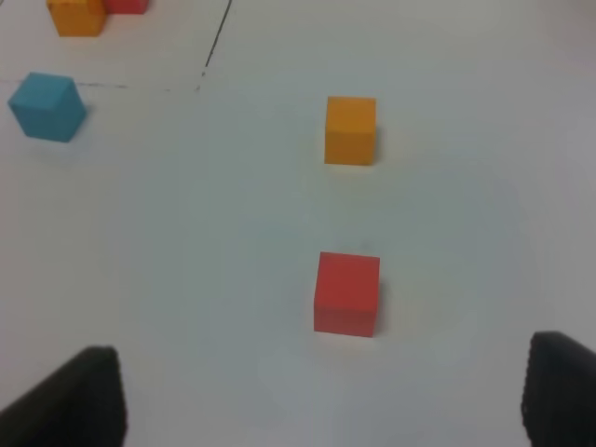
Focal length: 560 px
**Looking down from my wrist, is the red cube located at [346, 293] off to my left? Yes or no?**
No.

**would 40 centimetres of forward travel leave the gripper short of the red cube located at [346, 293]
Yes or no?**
No.

